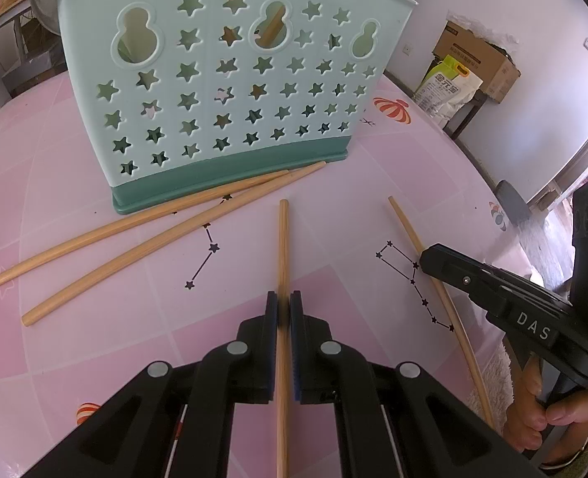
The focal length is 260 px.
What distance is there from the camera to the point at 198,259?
5.28 inches

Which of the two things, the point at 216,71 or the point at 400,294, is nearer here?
the point at 216,71

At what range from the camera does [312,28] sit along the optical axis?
9.3 centimetres

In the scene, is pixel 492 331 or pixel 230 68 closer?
pixel 230 68

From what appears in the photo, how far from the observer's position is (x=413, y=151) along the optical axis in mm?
250

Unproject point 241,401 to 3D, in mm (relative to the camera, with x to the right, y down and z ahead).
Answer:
(-15, 48, 64)

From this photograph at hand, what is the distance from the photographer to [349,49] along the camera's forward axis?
11.1 centimetres

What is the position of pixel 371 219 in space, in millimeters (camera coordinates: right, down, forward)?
(56, -14, 179)

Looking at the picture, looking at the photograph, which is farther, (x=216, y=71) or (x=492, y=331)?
(x=492, y=331)

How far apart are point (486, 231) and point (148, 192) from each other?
306 mm

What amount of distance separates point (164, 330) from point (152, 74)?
0.12 m

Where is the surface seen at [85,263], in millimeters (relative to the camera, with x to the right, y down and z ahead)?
(-123, 15, 112)

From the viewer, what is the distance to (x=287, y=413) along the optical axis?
0.340 ft

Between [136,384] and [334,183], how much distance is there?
0.581ft

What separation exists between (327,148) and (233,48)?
11.5 centimetres

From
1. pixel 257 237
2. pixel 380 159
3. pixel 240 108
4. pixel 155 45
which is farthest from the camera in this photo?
pixel 380 159

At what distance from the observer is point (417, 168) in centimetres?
23.3

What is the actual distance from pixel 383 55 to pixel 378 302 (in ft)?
0.51

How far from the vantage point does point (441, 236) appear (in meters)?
0.19

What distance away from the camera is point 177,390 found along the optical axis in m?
0.06

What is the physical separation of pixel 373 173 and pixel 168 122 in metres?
0.17

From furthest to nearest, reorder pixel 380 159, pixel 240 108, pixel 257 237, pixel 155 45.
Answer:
pixel 380 159
pixel 257 237
pixel 240 108
pixel 155 45

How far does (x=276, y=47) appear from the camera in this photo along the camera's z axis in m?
0.10
